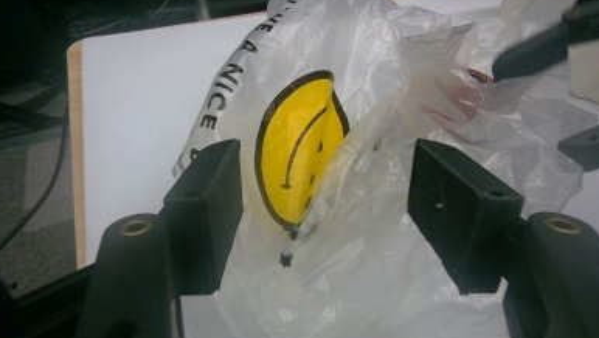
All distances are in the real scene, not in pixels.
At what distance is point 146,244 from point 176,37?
0.40 m

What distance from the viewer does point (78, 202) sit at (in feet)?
0.86

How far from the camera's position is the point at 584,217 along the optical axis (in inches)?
10.98

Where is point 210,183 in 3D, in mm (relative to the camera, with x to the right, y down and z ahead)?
(-22, 4, 83)

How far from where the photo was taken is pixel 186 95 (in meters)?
0.35

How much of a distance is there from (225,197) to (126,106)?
28.8 cm

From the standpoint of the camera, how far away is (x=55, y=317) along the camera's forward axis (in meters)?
0.07

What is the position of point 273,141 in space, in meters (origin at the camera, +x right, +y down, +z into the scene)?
(-0.017, -0.018, 0.221)

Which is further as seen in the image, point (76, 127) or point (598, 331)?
point (76, 127)

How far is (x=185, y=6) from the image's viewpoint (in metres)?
1.81

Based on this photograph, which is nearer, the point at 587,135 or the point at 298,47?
the point at 587,135

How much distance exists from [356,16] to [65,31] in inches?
72.45

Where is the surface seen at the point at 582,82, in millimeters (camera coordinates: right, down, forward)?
(294, -89, 344)

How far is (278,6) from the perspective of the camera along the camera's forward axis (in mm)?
259

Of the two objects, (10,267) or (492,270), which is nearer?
(492,270)

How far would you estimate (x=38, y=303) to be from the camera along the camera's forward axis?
0.07 meters

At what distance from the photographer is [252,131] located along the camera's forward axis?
212 mm

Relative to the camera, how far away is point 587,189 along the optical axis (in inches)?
11.76

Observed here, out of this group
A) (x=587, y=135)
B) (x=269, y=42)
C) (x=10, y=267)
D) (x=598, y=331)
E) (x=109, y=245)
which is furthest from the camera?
(x=10, y=267)

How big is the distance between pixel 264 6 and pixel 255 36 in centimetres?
189.0

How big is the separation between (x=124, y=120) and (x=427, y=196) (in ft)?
0.99

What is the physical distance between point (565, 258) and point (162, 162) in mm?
283

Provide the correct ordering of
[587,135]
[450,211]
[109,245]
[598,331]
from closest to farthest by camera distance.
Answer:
1. [598,331]
2. [109,245]
3. [450,211]
4. [587,135]
